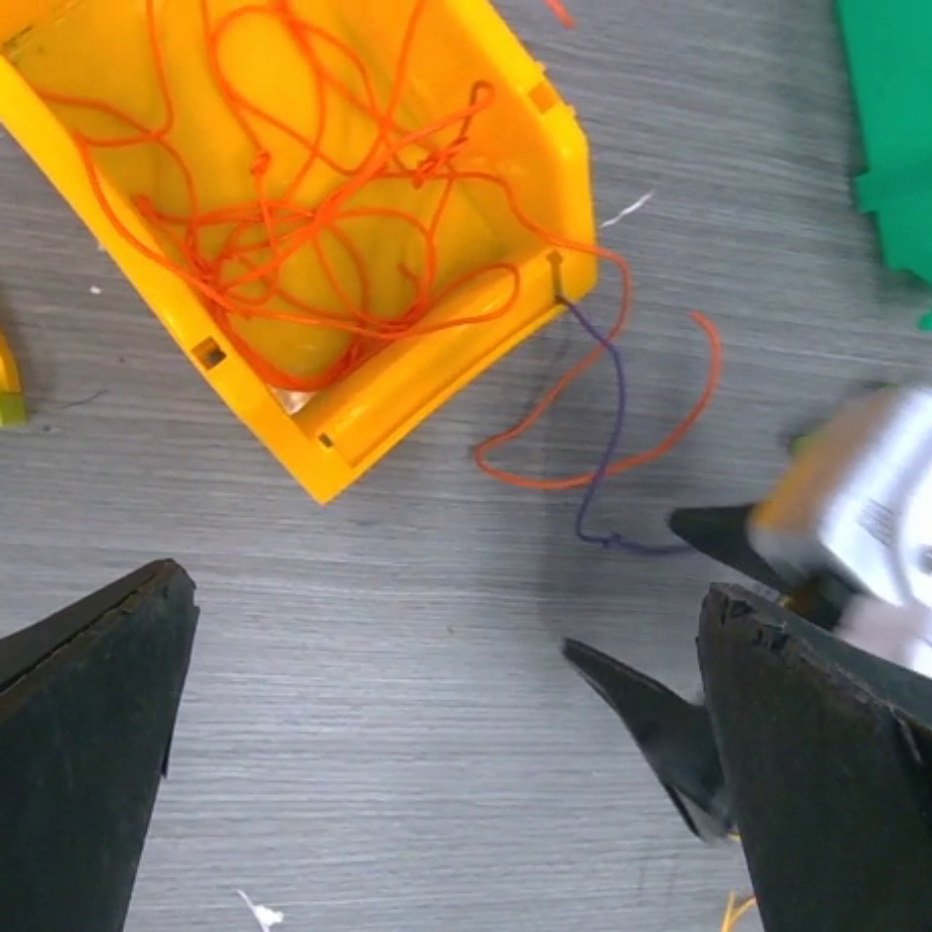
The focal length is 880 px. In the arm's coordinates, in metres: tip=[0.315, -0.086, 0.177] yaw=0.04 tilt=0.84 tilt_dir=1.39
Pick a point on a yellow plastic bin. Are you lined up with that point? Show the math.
Yellow plastic bin: at (35, 41)
Spot straight below the gripper: (334, 512)
Offset right in the picture ≈ -0.093 m
Offset up in the picture ≈ 0.149 m
Picture right, in the arm's axes = (cos(yaw), sin(yaw)) = (cos(0.04), sin(0.04)) = (0.999, 0.040)
Picture up, in the arm's axes = (-sin(yaw), cos(yaw)) = (-0.040, 0.999)
Move = offset right · picture right + offset up · picture up = -0.093 · (0.999, 0.040) + 0.149 · (-0.040, 0.999) = (-0.099, 0.145) m
Target = tip + move = (0.315, -0.086) + (-0.099, 0.145) = (0.216, 0.059) m
Length of the move = √((-0.099)² + 0.145²) = 0.176 m
Lined up (within 0.02 m)? 0.176 ≥ 0.02, so no
